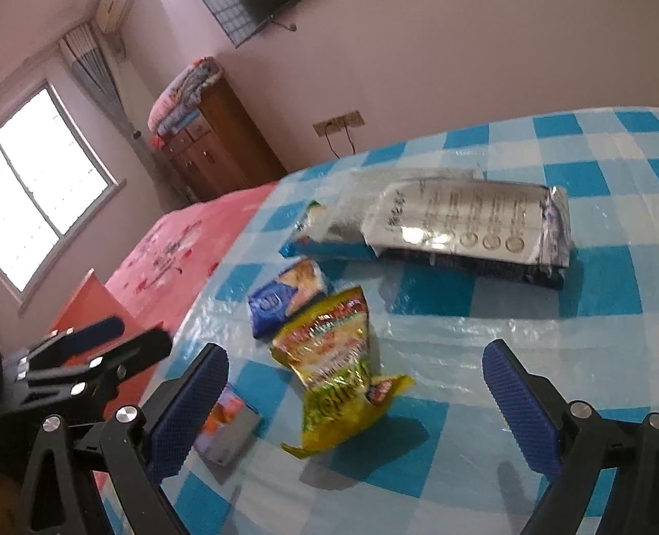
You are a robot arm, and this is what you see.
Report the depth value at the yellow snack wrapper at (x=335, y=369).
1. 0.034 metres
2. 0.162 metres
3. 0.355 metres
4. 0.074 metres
2
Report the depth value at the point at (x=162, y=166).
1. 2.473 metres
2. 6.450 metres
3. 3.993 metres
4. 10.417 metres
1
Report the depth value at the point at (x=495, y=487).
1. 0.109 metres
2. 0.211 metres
1
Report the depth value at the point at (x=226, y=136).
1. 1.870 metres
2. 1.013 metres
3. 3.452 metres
1
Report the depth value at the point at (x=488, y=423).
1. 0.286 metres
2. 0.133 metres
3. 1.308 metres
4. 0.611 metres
2
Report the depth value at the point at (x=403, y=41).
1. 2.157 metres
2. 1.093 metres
2
